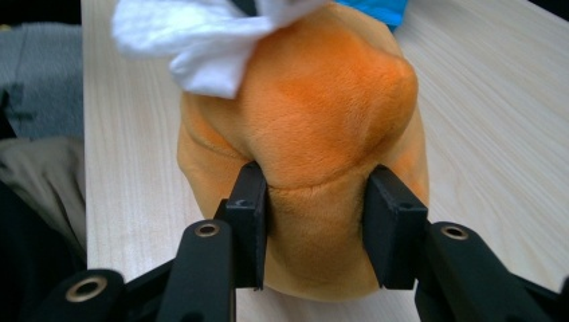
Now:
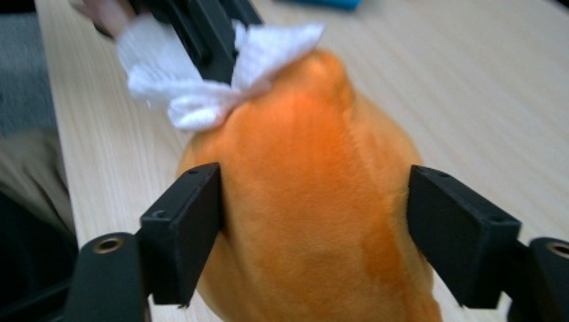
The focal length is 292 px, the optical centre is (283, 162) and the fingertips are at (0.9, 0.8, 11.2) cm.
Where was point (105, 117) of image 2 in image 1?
[132, 119]
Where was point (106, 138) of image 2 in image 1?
[131, 140]
